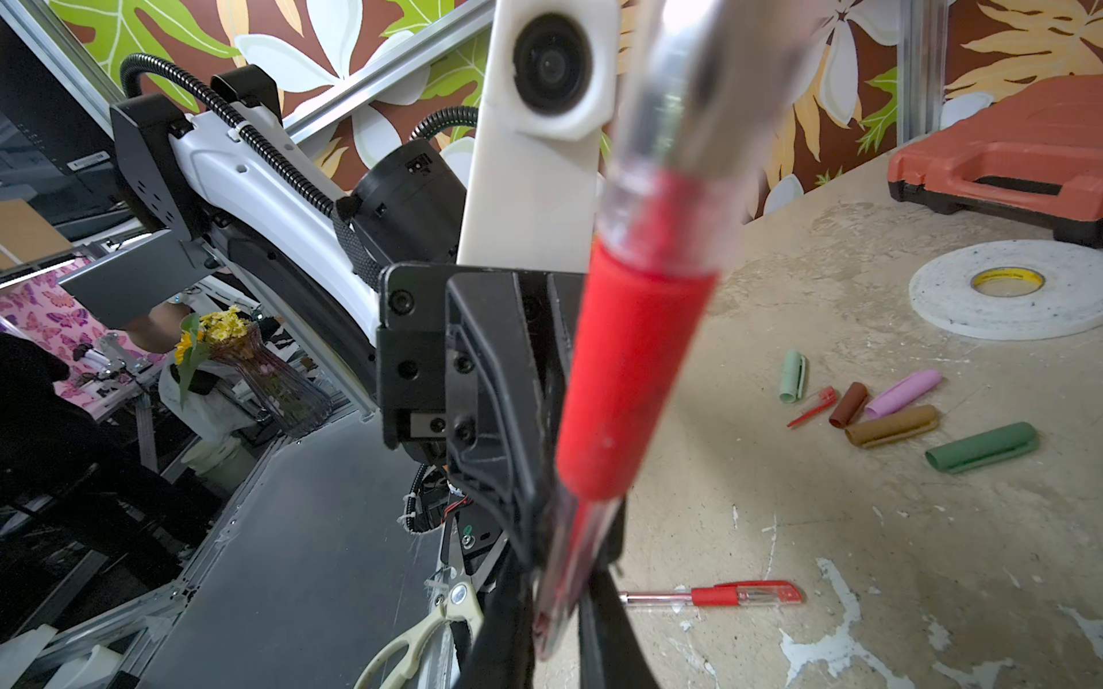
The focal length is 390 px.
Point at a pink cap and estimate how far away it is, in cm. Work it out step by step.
Position in the image: (921, 381)
Edges: (866, 416), (937, 371)
Span in pixels = √((937 - 866)² + (416 - 371)²) = 84 px
True span ≈ 6.2 cm
Distance from the camera = focal length · true span / span in pixels = 390 · 6.2 / 84 = 28.8 cm
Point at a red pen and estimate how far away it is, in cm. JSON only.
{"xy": [741, 594], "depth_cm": 25.1}
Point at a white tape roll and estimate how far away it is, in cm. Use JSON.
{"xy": [982, 317], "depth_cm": 31.4}
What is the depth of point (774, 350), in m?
0.399
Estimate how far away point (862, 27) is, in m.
0.550
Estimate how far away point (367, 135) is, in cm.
53.9
